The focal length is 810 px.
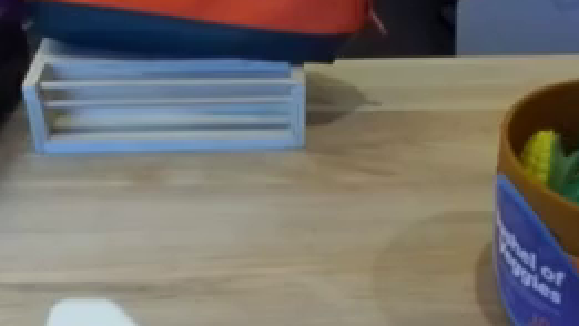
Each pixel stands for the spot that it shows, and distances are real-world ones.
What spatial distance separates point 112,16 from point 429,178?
0.765 feet

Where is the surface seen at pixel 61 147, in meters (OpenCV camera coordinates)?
(-0.155, -0.010, 0.542)

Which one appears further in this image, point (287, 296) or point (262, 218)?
point (262, 218)

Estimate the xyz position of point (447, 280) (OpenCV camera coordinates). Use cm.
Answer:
(8.6, 6.5, 44.3)

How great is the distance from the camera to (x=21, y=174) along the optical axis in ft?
1.73

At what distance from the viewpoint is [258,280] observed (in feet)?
1.45

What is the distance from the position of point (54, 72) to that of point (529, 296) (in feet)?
1.13

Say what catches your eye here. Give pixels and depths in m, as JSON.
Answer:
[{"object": "orange-brown bucket", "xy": [557, 282], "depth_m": 0.358}]

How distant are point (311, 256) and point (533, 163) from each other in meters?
0.13

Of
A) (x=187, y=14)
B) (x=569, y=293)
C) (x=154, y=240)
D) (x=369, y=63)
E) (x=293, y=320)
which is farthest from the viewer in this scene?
(x=369, y=63)

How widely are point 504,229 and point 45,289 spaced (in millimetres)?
242

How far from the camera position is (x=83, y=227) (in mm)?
480

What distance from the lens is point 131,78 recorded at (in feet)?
1.79

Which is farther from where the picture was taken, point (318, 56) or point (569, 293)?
point (318, 56)

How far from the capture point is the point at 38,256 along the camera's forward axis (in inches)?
17.93

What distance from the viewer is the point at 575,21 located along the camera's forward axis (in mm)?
1584

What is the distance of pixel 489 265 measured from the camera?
0.45 m

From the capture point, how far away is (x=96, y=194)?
20.04 inches
